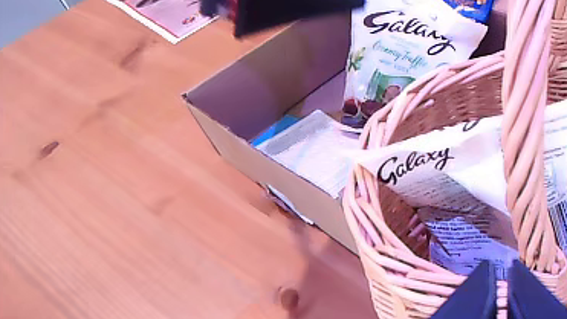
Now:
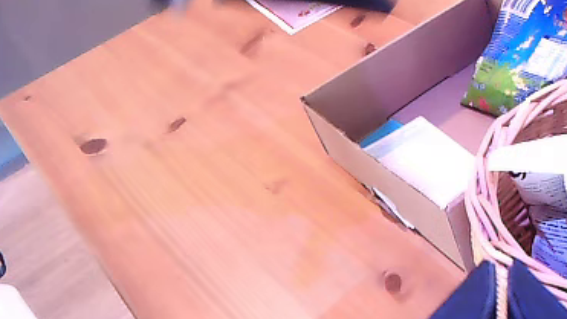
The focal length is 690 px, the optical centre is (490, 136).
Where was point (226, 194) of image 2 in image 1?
[103, 219]
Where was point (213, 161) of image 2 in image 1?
[88, 184]
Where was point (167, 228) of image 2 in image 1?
[37, 262]
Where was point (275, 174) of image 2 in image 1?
[158, 193]
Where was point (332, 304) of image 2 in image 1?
out of view
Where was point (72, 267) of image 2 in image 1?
out of view
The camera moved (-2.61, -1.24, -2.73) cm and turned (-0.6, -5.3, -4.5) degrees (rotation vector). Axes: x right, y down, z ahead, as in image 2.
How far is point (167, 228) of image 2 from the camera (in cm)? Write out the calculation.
Match in image 1: (37, 262)
Lens distortion: small
Corrected for the turn = (37, 262) rotated by (0.6, 5.3, 4.5) degrees = (116, 216)
Shift in x = 116 − 167 = -51 px
Pixels from centre = 116 − 490 = -374 px
Depth = (focal length × move right − pixels from centre × move ahead) / shift = (690 × (-2.61) − (-374) × (-2.73)) / (-51) = (-1800.9 − 1021.02) / (-51) = -2821.92 / (-51) = 55.3 cm
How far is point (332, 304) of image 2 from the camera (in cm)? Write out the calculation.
Match in image 1: out of view, so can't triangulate
Estimated depth ≈ 47.2 cm
